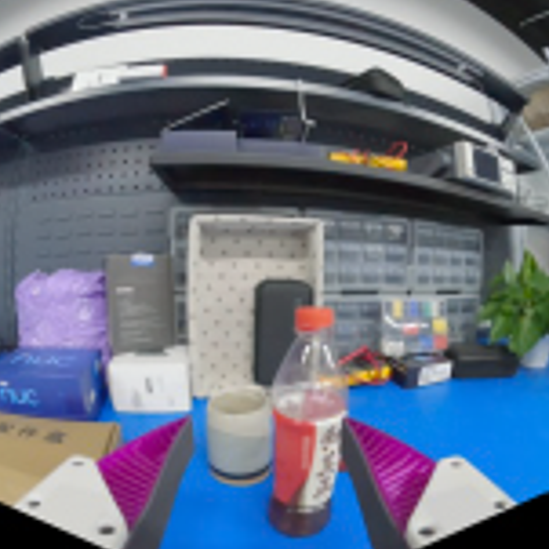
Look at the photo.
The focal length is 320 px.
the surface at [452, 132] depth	0.722 metres
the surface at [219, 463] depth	0.321 metres
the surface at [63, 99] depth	0.539 metres
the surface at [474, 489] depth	0.063 metres
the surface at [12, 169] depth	0.692 metres
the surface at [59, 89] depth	0.685 metres
